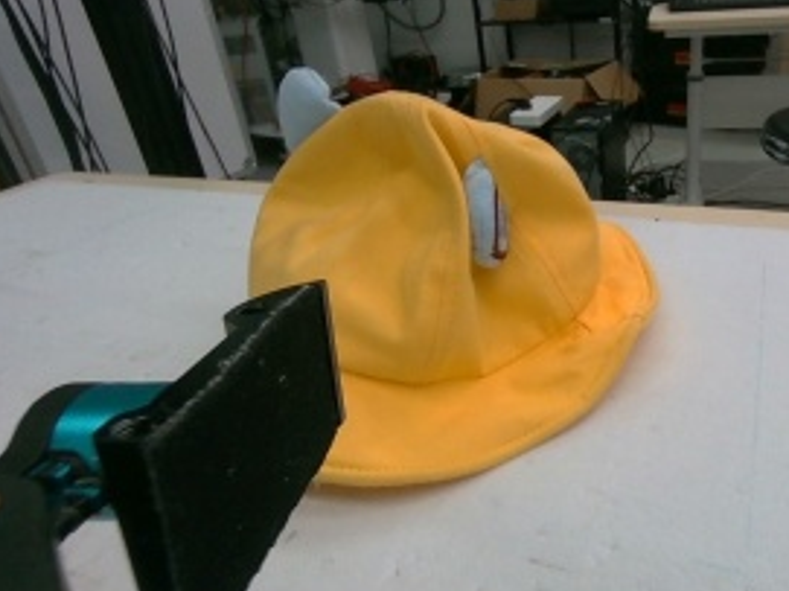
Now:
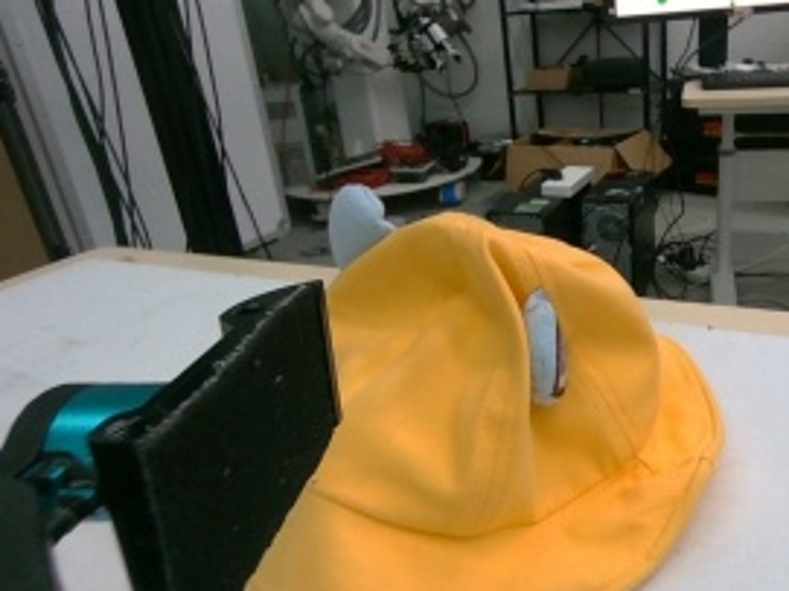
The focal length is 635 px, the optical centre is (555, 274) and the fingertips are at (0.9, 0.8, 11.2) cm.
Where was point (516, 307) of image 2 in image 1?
[456, 173]
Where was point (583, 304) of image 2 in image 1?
[523, 177]
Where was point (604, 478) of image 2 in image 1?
[546, 339]
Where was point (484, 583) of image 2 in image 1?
[434, 421]
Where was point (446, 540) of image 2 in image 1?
[399, 385]
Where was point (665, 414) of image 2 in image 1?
[606, 286]
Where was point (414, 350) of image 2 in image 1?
[363, 219]
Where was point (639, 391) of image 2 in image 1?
[578, 259]
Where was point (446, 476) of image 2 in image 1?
[394, 324]
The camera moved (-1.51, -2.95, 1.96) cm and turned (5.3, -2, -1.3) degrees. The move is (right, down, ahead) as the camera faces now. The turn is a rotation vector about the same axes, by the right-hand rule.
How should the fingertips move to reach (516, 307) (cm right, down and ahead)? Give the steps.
In image 1: (456, 173)
Lens distortion: small
Without the rotation = (456, 173) rotated by (-5.3, 2, 1.3) degrees = (481, 231)
Disparity in y = 231 − 307 = -76 px
Pixels from centre = 231 − 274 = -43 px
Depth = (focal length × move down − pixels from centre × move ahead) / disparity = (635 × (-2.95) − (-43) × 1.96) / (-76) = (-1873.25 − (-84.28)) / (-76) = -1788.97 / (-76) = 23.5 cm
Right of the camera = (x − centre x) × depth / focal length = (516 − 555) × 23.5 / 635 = -1.4 cm
Down from the camera = (y − centre y) × depth / focal length = (307 − 274) × 23.5 / 635 = 1.2 cm
Offset = (right, down, depth) − fingertips = (-1.4, 1.2, 23.5) − (0.9, 0.8, 11.2) = (-2.3, 0.4, 12.3) cm
Is that point where the fingertips would close? no
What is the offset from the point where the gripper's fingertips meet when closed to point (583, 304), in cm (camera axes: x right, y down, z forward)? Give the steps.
In image 1: (523, 177)
Lens distortion: small
Without the rotation = (523, 177) rotated by (-5.3, 2, 1.3) degrees = (547, 236)
Disparity in y = 236 − 304 = -68 px
Pixels from centre = 236 − 274 = -38 px
Depth = (focal length × move down − pixels from centre × move ahead) / disparity = (635 × (-2.95) − (-38) × 1.96) / (-68) = (-1873.25 − (-74.48)) / (-68) = -1798.77 / (-68) = 26.5 cm
Right of the camera = (x − centre x) × depth / focal length = (583 − 555) × 26.5 / 635 = 1.2 cm
Down from the camera = (y − centre y) × depth / focal length = (304 − 274) × 26.5 / 635 = 1.3 cm
Offset = (right, down, depth) − fingertips = (1.2, 1.3, 26.5) − (0.9, 0.8, 11.2) = (0.3, 0.5, 15.3) cm
Is that point where the fingertips would close? no
